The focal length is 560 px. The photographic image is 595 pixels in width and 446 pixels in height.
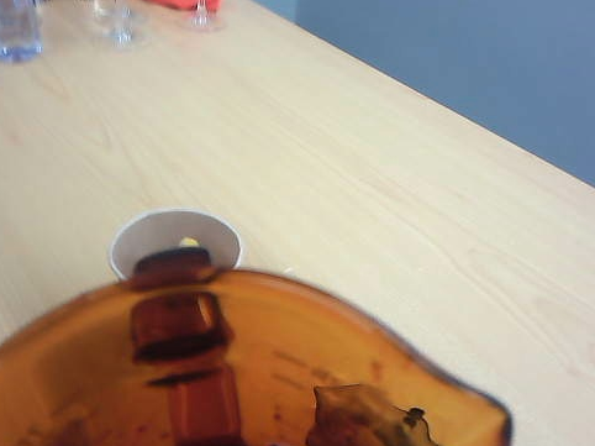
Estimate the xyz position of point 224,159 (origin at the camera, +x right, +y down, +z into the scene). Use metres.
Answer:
(-0.074, -0.063, 0.562)

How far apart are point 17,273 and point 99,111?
0.247m

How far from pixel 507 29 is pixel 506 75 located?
0.142 meters

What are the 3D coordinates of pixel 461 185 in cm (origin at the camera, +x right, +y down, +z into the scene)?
(16.4, -3.7, 56.8)

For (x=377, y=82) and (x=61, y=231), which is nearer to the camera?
(x=61, y=231)

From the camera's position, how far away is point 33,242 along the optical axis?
44.8cm

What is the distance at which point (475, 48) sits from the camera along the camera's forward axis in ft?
6.108

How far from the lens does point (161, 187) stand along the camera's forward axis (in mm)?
519

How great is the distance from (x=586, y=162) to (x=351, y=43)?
1121 mm

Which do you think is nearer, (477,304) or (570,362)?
(570,362)

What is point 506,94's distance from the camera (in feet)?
5.929

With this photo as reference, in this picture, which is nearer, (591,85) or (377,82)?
(377,82)

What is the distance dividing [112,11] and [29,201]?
41.5cm

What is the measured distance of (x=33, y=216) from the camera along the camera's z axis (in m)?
0.471

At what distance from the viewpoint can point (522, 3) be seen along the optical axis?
5.514ft

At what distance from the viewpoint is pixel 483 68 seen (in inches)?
73.12

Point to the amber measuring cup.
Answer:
(219,407)

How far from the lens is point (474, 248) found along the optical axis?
1.626 feet
